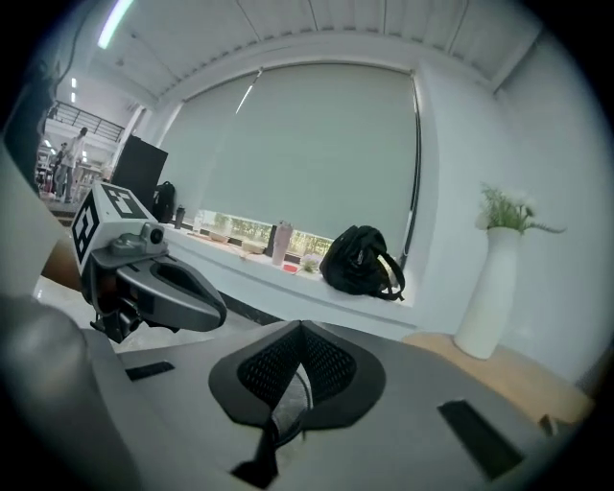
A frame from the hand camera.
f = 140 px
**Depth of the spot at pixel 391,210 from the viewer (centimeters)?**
The depth is 87.3 cm.

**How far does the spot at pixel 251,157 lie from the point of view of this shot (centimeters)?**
About 105.9 cm from the camera.

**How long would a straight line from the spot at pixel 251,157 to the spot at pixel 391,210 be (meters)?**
Around 1.163 m, point to point.

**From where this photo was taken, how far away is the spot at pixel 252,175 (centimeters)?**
105.8 cm, roughly.

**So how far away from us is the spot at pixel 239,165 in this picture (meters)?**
The spot at pixel 239,165 sits about 1.085 m away.

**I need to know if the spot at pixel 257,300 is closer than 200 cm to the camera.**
Yes

